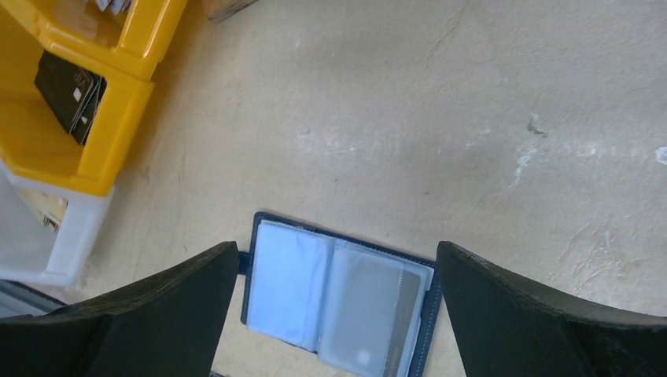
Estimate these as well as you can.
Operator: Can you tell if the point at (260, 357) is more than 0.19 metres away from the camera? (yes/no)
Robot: Yes.
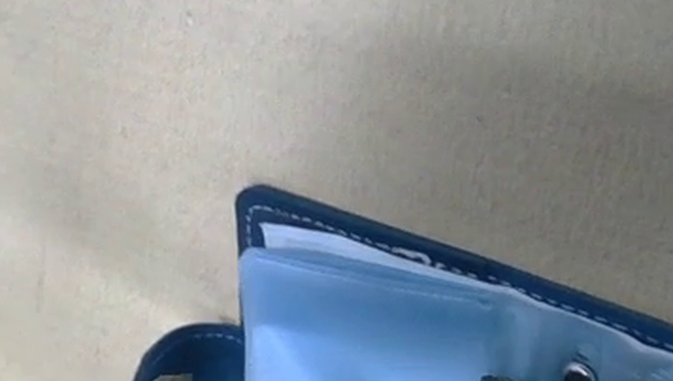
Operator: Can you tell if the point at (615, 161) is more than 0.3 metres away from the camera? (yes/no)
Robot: No.
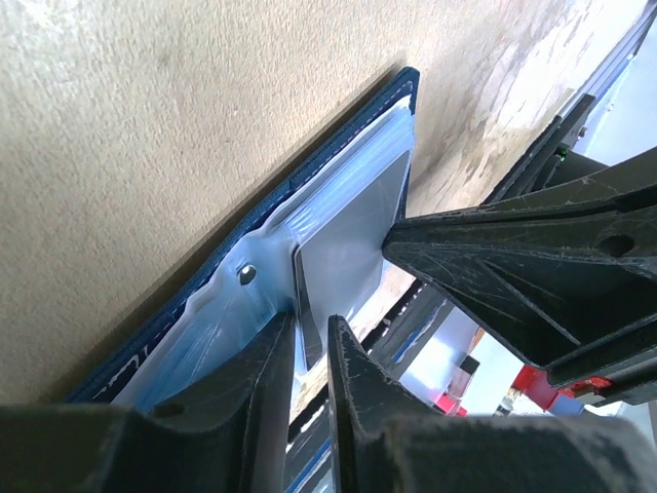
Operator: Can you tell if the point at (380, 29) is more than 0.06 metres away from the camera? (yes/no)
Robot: Yes.
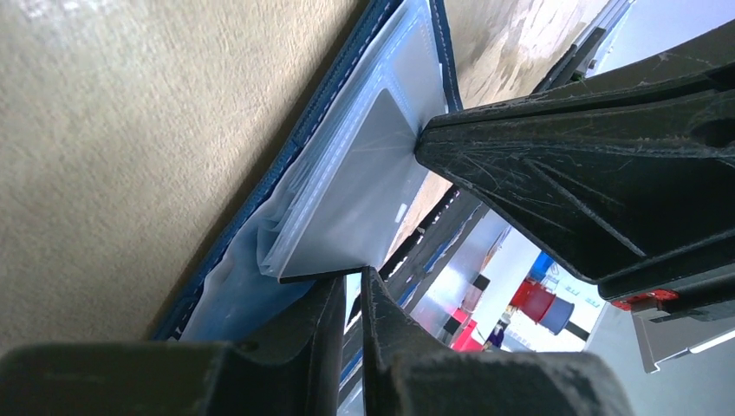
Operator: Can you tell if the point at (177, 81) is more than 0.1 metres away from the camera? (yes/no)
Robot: No.
